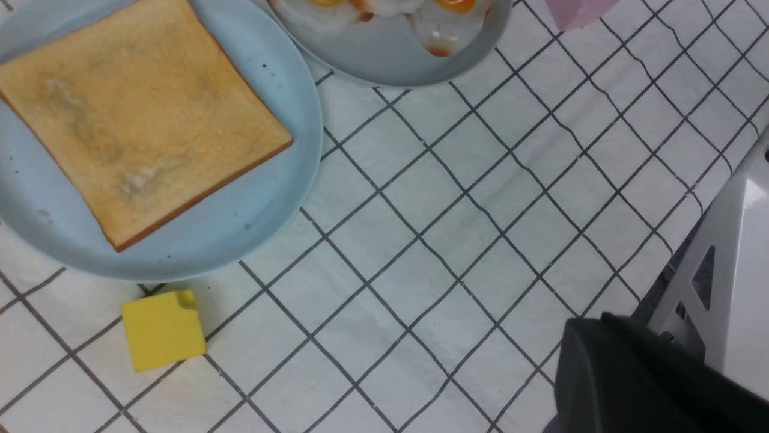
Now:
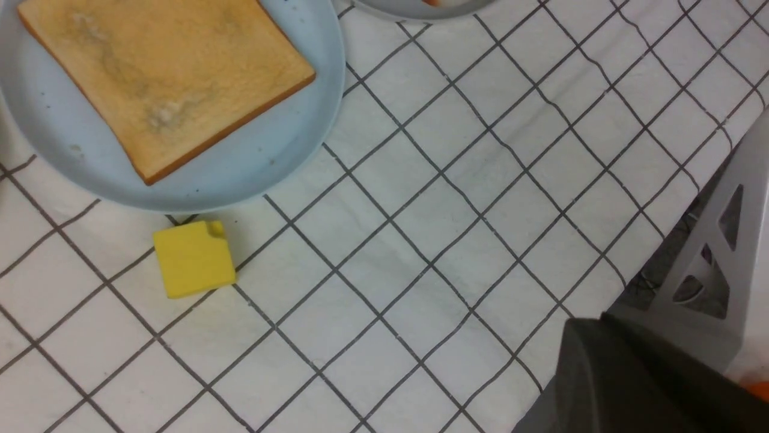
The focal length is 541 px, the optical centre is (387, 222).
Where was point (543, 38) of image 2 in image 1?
[517, 105]
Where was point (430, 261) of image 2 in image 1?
[407, 326]
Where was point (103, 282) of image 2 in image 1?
[67, 354]
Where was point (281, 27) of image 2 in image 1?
[260, 93]
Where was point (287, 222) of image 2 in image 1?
[261, 288]
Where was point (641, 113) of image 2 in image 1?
[614, 178]
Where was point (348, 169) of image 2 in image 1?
[325, 234]
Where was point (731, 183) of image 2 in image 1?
[702, 245]
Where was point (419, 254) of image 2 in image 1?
[396, 319]
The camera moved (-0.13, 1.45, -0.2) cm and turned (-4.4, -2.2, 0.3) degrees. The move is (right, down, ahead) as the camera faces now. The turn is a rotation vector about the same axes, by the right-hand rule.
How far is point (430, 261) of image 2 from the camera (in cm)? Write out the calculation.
Same point in image 1: (407, 326)
Lens distortion: small
With the camera's turn undone = (407, 326) rotated by (4.4, 2.2, -0.3) degrees = (428, 283)
Disparity in y = 283 - 261 = 22 px
Pixels from centre = 283 - 222 = 61 px
Depth = (focal length · move down - pixels from centre · move ahead) / disparity = (541 · 1.45 - 61 · (-0.2)) / 22 = (784.45 - (-12.2)) / 22 = 796.65 / 22 = 36.2 cm
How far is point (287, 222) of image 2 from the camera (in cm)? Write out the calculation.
Same point in image 1: (261, 288)
Lens distortion: small
With the camera's turn undone = (261, 288) rotated by (4.4, 2.2, -0.3) degrees = (284, 246)
Disparity in y = 246 - 222 = 24 px
Pixels from centre = 246 - 222 = 24 px
Depth = (focal length · move down - pixels from centre · move ahead) / disparity = (541 · 1.45 - 24 · (-0.2)) / 24 = (784.45 - (-4.8)) / 24 = 789.25 / 24 = 32.9 cm
